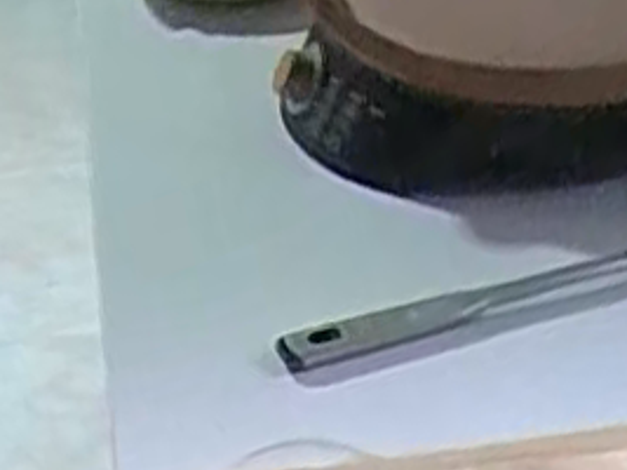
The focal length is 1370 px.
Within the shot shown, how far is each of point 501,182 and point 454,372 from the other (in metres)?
0.165

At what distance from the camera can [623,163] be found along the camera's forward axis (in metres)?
0.875

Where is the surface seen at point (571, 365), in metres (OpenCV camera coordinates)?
(0.140, 0.071, 0.757)

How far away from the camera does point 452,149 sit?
865mm

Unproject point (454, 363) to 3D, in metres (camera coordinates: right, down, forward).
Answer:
(0.076, 0.070, 0.754)

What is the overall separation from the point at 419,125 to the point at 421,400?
197 millimetres

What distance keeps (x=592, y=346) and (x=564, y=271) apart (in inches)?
1.81

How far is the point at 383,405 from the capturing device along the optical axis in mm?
744

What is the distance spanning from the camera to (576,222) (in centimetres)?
87.1

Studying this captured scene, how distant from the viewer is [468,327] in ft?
2.475

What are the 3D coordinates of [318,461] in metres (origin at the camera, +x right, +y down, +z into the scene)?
(0.002, 0.106, 0.640)

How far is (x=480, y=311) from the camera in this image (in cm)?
75.5

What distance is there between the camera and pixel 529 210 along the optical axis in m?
0.875

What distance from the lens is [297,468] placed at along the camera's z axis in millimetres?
641

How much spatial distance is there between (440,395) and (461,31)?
0.828 feet

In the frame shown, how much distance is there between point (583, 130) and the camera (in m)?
0.858
